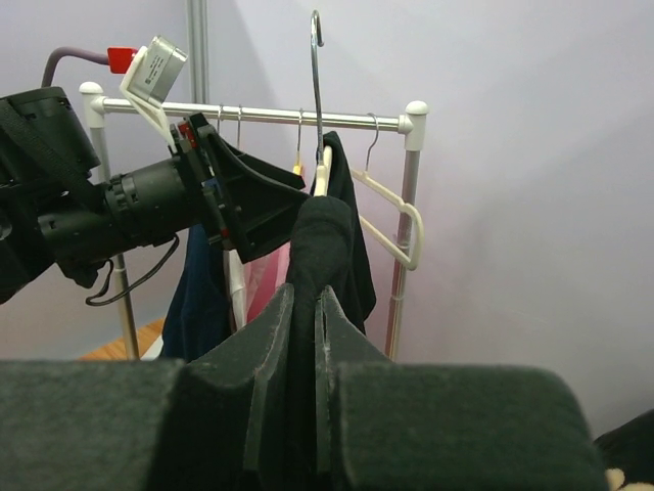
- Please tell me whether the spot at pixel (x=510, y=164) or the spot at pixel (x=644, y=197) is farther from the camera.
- the spot at pixel (x=510, y=164)
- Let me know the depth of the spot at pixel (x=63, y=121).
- 265 millimetres
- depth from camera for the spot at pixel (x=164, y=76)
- 269 millimetres
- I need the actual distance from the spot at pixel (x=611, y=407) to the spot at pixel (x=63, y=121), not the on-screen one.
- 834 millimetres
